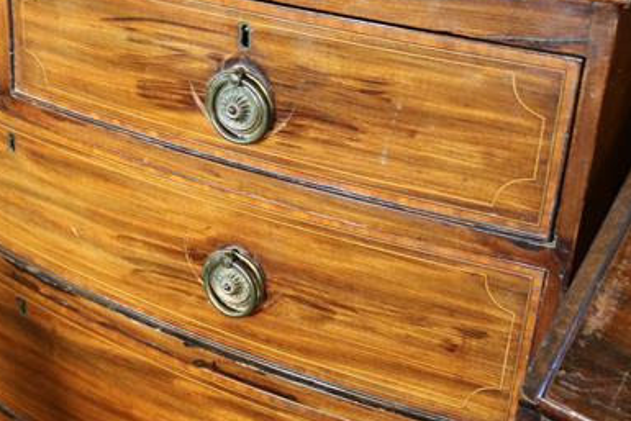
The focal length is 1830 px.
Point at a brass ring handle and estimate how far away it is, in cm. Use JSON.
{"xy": [240, 104], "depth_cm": 157.5}
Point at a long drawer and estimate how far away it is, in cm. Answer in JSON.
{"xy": [200, 226], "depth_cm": 167.4}
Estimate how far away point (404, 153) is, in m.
1.518
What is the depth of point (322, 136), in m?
1.551
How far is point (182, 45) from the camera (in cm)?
159.8
